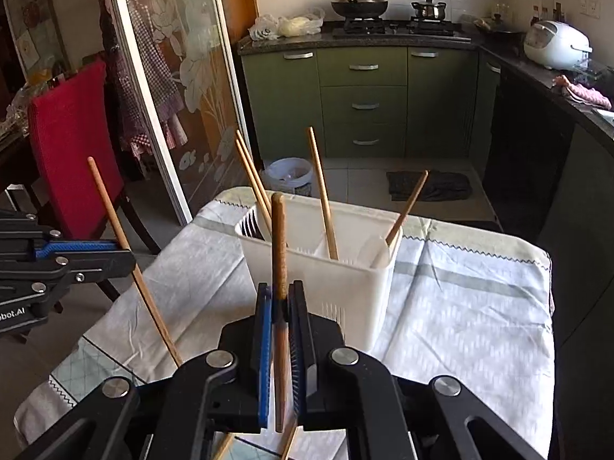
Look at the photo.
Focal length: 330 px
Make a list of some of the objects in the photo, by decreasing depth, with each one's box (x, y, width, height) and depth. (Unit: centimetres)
white trash bin: [263, 157, 50, 40], 176.9 cm
black floor mat: [387, 170, 85, 32], 166.3 cm
red chair: [28, 61, 132, 193], 90.7 cm

